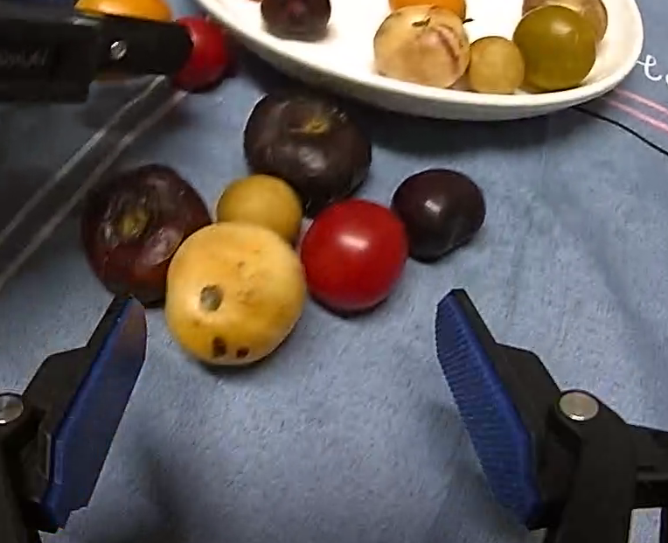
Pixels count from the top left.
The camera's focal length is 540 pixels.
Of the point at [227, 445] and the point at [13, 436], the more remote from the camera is the point at [227, 445].
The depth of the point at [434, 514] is 13.6 centimetres.
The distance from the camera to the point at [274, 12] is 21.0 centimetres.
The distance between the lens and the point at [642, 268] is 18.4 centimetres.
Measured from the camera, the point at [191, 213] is 15.5 centimetres away.
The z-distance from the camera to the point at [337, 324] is 16.3 centimetres.
